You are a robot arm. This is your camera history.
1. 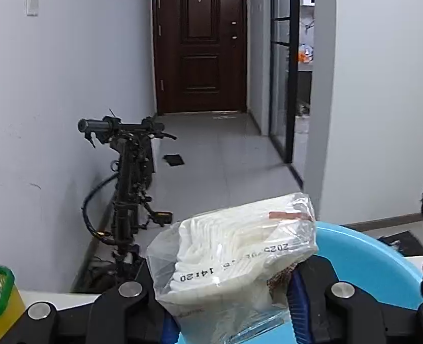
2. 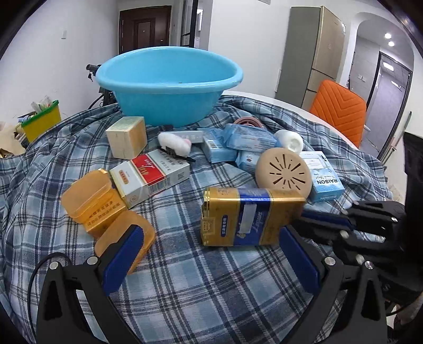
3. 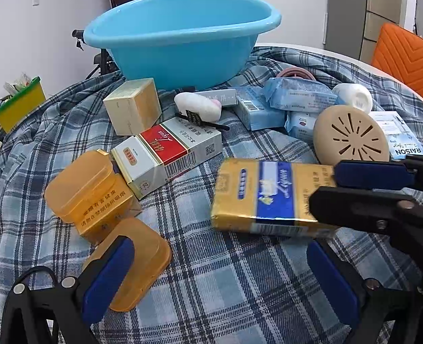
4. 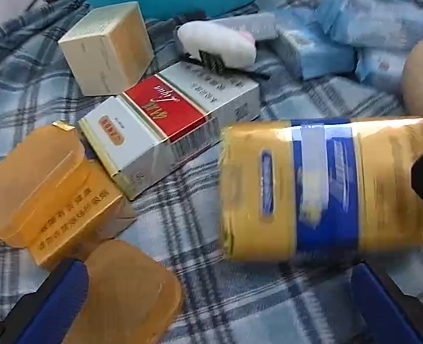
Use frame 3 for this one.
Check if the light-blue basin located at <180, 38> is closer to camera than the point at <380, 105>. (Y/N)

Y

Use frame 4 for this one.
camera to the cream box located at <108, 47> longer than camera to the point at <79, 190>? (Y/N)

Y

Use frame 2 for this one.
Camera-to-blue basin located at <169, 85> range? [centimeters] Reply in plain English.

That's 18.4 cm.

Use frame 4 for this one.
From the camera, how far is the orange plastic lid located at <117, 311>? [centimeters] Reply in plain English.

The orange plastic lid located at <117, 311> sits about 10.7 cm away.

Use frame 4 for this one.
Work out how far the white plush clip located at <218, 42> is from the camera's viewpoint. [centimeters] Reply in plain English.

Somewhere near 15.4 cm.

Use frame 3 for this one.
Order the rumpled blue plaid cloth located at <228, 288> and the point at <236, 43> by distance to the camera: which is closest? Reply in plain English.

It looks like the rumpled blue plaid cloth located at <228, 288> is nearer.

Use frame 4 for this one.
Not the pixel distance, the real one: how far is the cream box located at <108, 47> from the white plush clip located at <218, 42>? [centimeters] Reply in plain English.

Straight line: 7.6 cm.

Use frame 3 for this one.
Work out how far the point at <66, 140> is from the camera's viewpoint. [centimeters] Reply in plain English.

Its depth is about 21.8 cm.

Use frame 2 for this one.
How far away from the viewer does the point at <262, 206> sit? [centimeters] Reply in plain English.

The depth is 11.9 cm.

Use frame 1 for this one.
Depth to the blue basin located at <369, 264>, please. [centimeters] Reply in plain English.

I'd say 29.1 cm.

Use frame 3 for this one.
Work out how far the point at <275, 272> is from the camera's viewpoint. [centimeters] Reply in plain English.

11.4 cm, roughly.

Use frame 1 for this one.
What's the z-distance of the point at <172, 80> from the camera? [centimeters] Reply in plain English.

I'd estimate 383.7 cm.

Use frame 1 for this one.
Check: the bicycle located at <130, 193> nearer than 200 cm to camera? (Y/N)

Y

